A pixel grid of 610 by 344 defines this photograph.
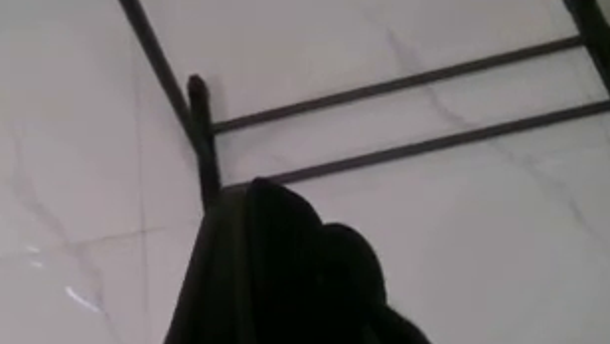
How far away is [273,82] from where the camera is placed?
1.290 meters

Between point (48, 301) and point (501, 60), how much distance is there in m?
0.921

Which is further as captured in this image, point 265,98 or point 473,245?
point 265,98

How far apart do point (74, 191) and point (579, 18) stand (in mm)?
978

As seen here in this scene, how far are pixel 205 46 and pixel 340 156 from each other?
0.395 m

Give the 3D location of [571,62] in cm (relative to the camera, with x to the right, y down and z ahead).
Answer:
(45.8, -18.7, 123.7)

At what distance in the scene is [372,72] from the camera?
1.277 metres

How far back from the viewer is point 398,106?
123.0 cm

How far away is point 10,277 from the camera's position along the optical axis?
1.118 meters

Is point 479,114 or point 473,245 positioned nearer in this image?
point 473,245

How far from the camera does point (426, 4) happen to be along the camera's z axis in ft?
4.419

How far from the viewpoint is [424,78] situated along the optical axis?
1.246 metres

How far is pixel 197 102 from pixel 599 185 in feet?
2.296

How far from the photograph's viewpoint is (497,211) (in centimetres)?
110.8

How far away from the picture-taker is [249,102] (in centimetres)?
127.2

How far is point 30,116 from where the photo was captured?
1309 millimetres

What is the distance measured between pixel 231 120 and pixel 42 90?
44.3cm

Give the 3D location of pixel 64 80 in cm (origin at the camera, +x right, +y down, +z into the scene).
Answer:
(-51.8, -19.9, 135.1)

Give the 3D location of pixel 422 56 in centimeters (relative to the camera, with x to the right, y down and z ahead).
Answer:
(21.3, -21.3, 128.4)

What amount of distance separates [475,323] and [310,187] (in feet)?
1.134

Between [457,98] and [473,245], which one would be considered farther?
[457,98]
